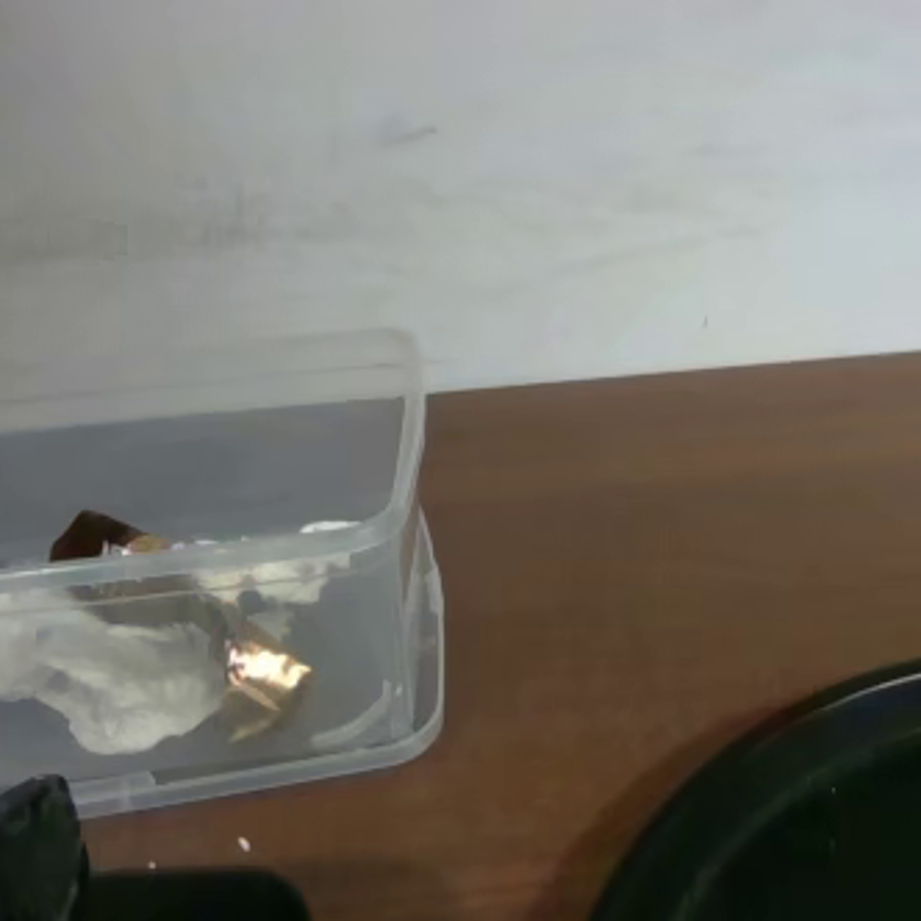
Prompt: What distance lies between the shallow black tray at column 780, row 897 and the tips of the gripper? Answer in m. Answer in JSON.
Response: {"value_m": 0.209}

